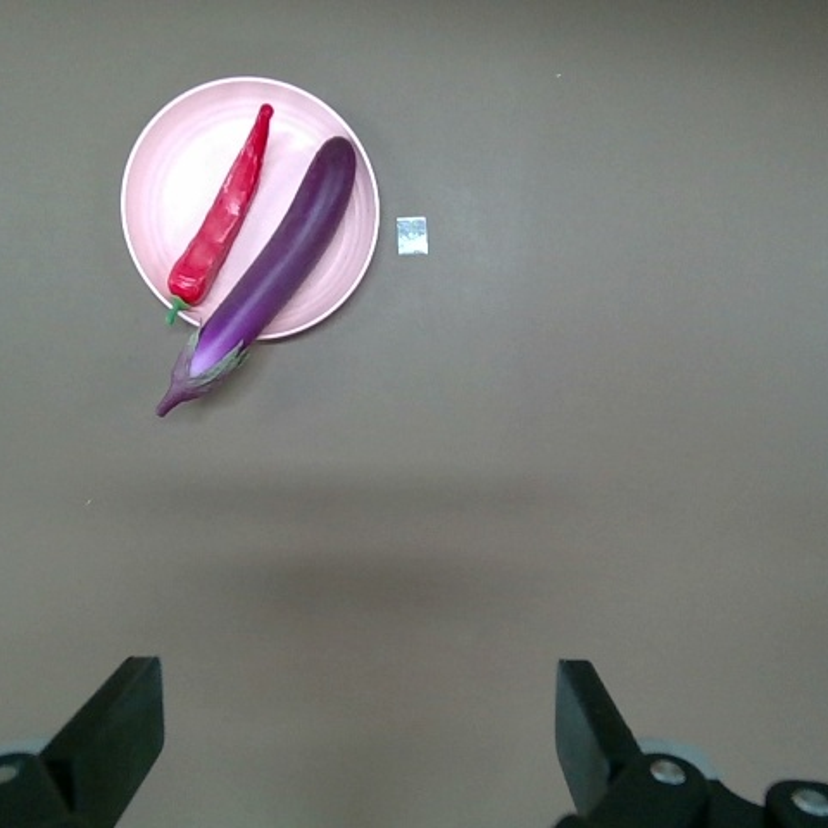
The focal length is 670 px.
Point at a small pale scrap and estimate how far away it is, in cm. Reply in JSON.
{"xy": [411, 228], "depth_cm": 54.6}
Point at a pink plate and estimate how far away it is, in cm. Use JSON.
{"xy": [181, 156], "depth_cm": 52.5}
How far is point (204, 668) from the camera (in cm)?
58.0
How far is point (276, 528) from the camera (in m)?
0.569
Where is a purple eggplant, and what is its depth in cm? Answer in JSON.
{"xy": [216, 349], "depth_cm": 49.8}
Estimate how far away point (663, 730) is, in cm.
60.7
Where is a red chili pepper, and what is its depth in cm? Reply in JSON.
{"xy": [197, 268], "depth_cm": 51.3}
